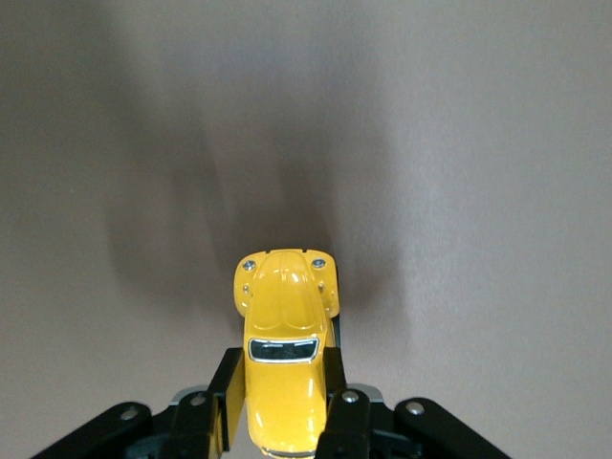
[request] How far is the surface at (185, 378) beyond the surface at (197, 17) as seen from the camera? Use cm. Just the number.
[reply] 2.8
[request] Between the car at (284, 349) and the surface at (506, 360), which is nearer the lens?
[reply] car at (284, 349)
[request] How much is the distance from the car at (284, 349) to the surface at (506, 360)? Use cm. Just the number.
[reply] 10.9
